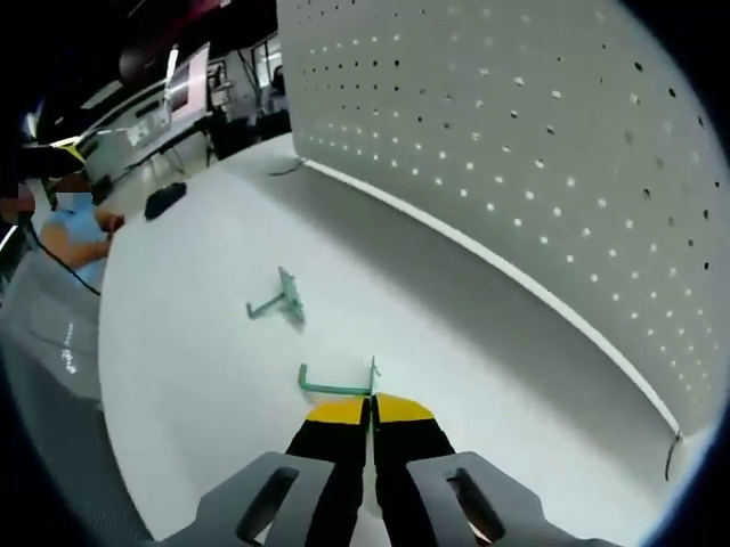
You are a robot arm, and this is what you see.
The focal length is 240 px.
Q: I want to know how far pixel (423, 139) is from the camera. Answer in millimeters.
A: Approximately 176 millimeters.
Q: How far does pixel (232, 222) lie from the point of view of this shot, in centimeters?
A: Looks like 25.1 centimeters.
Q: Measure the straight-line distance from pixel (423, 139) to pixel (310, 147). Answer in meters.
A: Estimated: 0.197 meters.
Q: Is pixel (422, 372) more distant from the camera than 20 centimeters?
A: no
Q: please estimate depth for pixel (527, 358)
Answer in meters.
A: It's 0.139 meters away.
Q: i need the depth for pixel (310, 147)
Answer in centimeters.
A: Looks like 30.3 centimeters.
